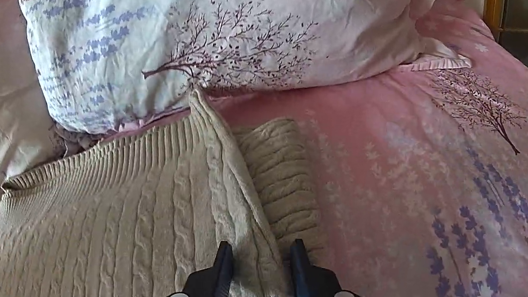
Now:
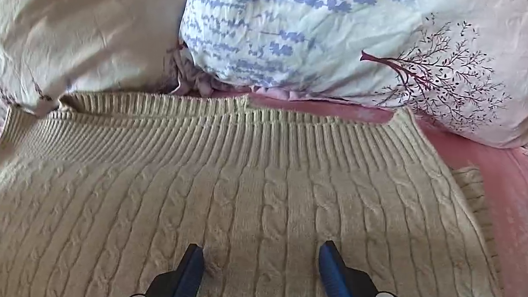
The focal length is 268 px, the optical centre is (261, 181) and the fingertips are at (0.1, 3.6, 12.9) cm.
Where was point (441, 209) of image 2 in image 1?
[209, 173]
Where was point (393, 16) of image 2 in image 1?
[145, 32]
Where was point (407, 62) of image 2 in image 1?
[182, 57]
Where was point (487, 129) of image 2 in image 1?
[316, 68]
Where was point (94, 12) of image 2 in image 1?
out of view
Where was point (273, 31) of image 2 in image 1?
[86, 90]
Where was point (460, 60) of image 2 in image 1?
[227, 25]
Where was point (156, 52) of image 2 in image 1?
[42, 133]
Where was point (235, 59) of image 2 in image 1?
[81, 119]
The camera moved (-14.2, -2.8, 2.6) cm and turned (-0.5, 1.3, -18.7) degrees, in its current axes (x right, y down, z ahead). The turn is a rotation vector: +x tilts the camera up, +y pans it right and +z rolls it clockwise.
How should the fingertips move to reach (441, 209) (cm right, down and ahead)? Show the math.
In image 1: (209, 173)
Lens distortion: too large to triangulate
Depth ≈ 14.1 cm
Right of the camera ≈ 11.4 cm
Down from the camera ≈ 1.8 cm
From the fingertips = (right, down, depth) - fingertips = (11.4, 1.8, 14.1) - (0.1, 3.6, 12.9) = (11.3, -1.8, 1.2) cm
Between the fingers? no
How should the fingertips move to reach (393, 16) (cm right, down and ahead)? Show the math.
In image 1: (145, 32)
Lens distortion: too large to triangulate
Depth ≈ 14.2 cm
Right of the camera ≈ 9.1 cm
Down from the camera ≈ -11.3 cm
From the fingertips = (right, down, depth) - fingertips = (9.1, -11.3, 14.2) - (0.1, 3.6, 12.9) = (9.0, -14.9, 1.3) cm
Between the fingers? no
